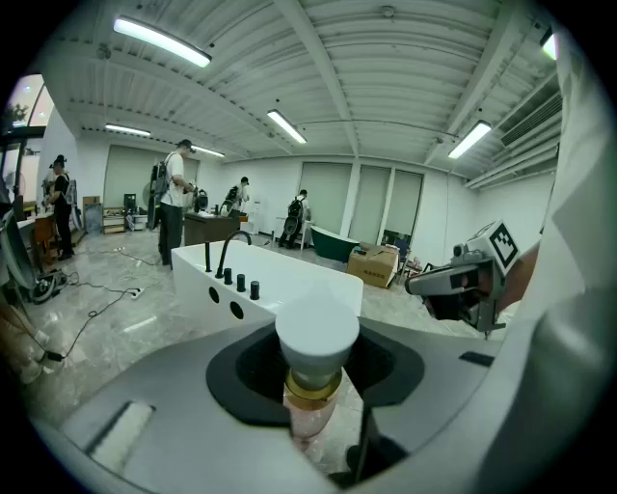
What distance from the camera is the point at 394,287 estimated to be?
2434 millimetres

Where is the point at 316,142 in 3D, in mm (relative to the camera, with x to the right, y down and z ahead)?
(172, -2762, 3410)

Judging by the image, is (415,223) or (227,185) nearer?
(415,223)

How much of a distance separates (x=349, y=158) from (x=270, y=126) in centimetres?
218.0

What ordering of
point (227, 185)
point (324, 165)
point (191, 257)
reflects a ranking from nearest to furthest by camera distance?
point (191, 257) < point (324, 165) < point (227, 185)

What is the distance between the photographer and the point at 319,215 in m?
4.197

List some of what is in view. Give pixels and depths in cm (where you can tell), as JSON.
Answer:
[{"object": "tub", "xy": [289, 276], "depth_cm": 96.7}, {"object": "bottle", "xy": [315, 333]}]

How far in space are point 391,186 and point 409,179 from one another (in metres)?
0.532

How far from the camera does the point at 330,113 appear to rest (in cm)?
209.6

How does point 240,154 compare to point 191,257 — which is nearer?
point 191,257

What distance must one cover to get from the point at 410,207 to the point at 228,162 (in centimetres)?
673.8

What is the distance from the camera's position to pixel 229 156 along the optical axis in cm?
481.1

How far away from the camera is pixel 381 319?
148.9 centimetres

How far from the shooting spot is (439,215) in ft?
9.263

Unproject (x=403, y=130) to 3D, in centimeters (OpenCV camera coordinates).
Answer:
(175.7, -217.4, 204.2)

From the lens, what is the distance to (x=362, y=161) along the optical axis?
343.4 cm

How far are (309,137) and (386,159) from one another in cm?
202.8

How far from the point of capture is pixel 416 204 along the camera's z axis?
3.154 meters
